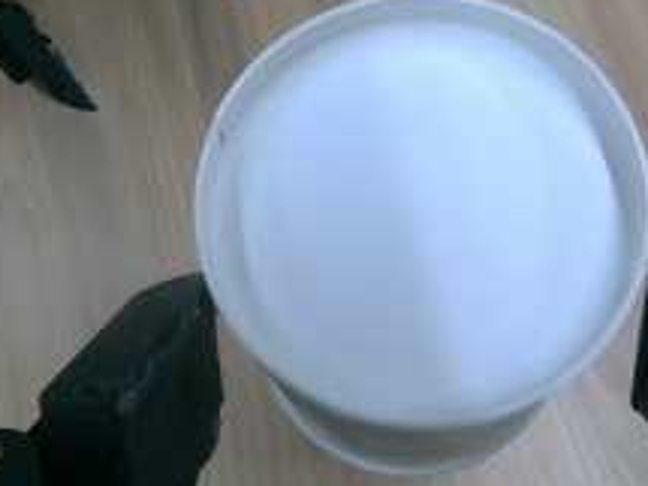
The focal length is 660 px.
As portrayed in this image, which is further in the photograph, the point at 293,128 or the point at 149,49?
the point at 149,49

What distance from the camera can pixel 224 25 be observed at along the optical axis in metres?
0.304

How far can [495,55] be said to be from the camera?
0.103 meters

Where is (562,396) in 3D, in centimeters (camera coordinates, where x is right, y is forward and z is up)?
(9.1, 24.2, -5.9)

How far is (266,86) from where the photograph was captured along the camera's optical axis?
106 mm

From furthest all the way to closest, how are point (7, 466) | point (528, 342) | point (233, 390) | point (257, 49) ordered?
1. point (257, 49)
2. point (233, 390)
3. point (528, 342)
4. point (7, 466)

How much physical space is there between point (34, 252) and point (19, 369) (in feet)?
0.161

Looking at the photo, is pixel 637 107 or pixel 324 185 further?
pixel 637 107

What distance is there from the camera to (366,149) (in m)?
0.104

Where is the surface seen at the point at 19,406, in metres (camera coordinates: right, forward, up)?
(-0.121, 0.267, -0.065)

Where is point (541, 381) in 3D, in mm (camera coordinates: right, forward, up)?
(31, 91, -20)

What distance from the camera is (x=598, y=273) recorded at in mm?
95

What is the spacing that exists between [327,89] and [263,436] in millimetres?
178

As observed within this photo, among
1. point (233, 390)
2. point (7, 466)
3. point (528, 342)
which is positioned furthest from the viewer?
point (233, 390)

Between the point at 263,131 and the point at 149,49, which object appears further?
the point at 149,49

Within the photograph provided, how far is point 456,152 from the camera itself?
102 millimetres

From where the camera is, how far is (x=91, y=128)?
0.297 meters

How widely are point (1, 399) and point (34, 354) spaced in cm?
2.1

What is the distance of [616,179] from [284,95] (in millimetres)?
53

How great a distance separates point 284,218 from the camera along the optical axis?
101 mm

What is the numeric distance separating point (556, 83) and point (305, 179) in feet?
0.137

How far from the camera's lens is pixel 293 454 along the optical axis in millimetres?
248
